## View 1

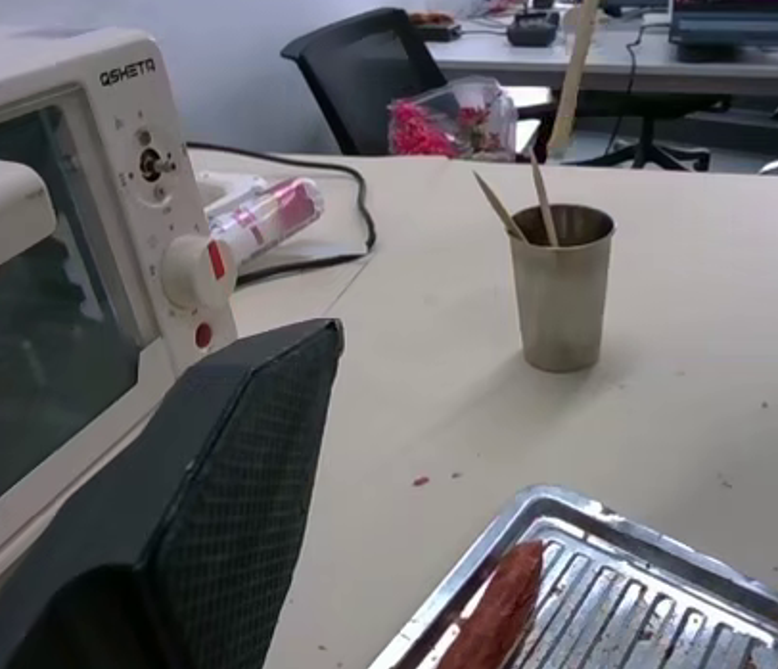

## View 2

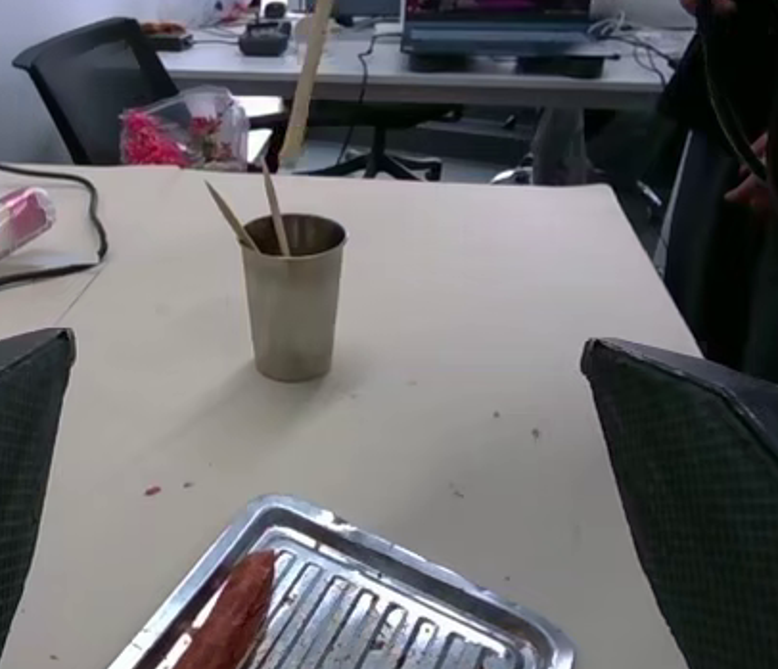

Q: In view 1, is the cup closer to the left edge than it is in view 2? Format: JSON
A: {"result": "no"}
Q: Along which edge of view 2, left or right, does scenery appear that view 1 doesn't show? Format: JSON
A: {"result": "right"}
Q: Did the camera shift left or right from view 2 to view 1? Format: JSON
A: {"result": "left"}
